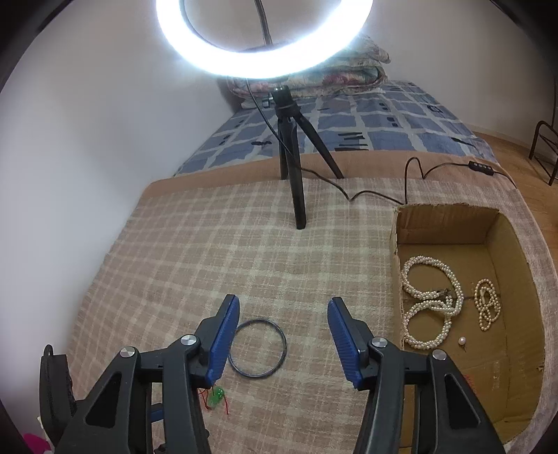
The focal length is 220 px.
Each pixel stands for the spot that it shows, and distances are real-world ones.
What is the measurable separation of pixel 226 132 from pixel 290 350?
0.823m

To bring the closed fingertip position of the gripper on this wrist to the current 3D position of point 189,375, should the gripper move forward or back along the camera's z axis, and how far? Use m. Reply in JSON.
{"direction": "back", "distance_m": 0.072}

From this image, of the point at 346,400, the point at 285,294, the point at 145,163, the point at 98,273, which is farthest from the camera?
the point at 145,163

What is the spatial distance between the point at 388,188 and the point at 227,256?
0.927ft

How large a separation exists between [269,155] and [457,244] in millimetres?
450

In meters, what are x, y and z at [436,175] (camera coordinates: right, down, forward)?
(0.291, -0.127, 0.310)

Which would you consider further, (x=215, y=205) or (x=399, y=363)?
(x=215, y=205)

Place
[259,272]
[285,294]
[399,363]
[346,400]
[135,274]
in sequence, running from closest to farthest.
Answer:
[399,363], [346,400], [285,294], [259,272], [135,274]

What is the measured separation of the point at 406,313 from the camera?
18.9cm

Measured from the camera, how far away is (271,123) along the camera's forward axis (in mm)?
674

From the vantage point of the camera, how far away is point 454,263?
20.3 cm

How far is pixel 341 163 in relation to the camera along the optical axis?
0.390 m

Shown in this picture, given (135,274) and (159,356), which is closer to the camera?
(159,356)

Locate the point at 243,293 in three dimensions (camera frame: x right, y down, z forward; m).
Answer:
(-0.049, 0.064, 0.269)

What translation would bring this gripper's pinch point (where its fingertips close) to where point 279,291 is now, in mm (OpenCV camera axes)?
(-3, 22, 129)

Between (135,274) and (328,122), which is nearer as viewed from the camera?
(135,274)

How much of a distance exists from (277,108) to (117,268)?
1.471 ft

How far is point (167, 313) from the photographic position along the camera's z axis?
0.276m

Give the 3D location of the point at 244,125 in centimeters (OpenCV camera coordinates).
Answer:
(-14.5, -46.2, 75.0)

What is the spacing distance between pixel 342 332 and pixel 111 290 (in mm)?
460

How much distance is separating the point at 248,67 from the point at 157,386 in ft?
1.390

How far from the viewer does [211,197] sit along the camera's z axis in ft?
1.404

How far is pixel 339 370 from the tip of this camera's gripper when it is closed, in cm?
11.9

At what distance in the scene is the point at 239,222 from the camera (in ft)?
1.168

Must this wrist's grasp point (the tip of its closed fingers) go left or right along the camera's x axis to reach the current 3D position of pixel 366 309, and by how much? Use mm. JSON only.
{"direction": "right", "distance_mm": 92}

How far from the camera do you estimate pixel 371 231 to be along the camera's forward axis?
0.278 m

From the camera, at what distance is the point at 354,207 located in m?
0.311
